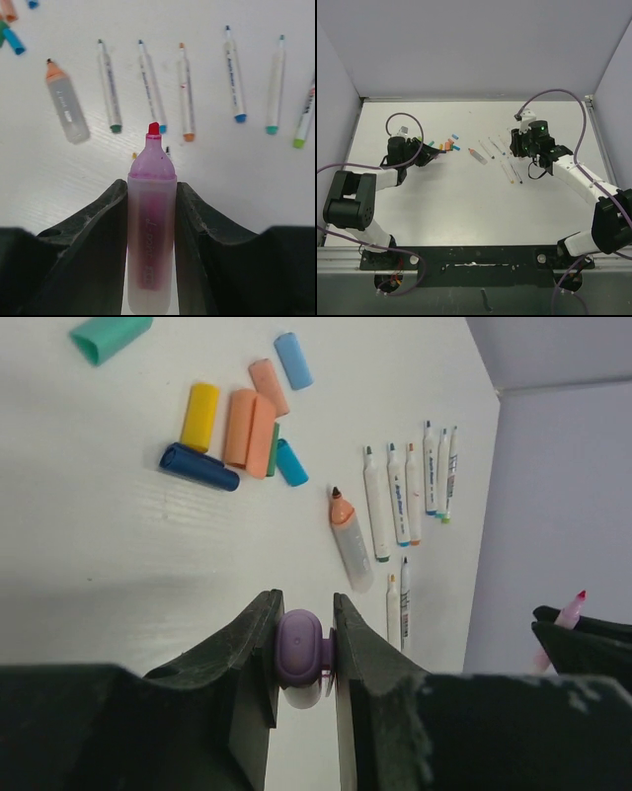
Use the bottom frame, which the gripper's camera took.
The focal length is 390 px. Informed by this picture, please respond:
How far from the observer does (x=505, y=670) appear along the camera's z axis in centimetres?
77.0

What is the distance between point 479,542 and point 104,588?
0.716 meters

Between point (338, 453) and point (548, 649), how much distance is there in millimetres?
256

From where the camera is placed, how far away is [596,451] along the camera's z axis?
0.707 m

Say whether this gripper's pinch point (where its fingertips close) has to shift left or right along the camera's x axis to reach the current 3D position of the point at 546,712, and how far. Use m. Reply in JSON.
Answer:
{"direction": "right", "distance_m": 0.023}

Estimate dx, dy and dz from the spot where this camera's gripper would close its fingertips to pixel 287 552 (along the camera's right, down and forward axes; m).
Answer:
(-0.017, -0.020, 0.108)

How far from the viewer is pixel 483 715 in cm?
3.2

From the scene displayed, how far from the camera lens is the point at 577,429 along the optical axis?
72.7cm

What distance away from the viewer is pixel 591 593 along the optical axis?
2.292 ft

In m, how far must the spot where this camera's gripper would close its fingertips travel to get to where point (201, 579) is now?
0.076

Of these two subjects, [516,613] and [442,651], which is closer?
[442,651]

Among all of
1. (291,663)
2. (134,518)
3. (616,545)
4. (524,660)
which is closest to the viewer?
(291,663)

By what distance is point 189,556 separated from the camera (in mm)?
193

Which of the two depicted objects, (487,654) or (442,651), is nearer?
(442,651)

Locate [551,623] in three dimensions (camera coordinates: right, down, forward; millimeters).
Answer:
(208, 58, 344)

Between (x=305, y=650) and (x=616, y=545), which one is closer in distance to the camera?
(x=305, y=650)

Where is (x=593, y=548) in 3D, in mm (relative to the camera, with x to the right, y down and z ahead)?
(502, -17, 701)

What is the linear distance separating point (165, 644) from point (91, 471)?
86mm

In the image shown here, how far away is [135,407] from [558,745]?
0.179 metres

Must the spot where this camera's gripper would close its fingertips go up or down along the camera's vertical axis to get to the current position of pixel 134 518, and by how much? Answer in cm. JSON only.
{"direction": "up", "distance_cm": 3.3}

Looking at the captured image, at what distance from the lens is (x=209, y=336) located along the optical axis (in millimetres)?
185

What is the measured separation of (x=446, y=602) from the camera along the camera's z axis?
1.974 ft

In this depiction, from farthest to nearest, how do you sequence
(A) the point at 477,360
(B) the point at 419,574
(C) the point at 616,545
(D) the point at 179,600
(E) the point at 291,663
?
(C) the point at 616,545, (A) the point at 477,360, (B) the point at 419,574, (D) the point at 179,600, (E) the point at 291,663

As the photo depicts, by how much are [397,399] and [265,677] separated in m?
0.331

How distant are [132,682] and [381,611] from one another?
371 mm

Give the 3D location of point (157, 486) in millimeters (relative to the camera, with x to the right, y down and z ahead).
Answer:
(-73, -32, 173)

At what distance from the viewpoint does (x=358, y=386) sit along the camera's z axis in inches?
11.95
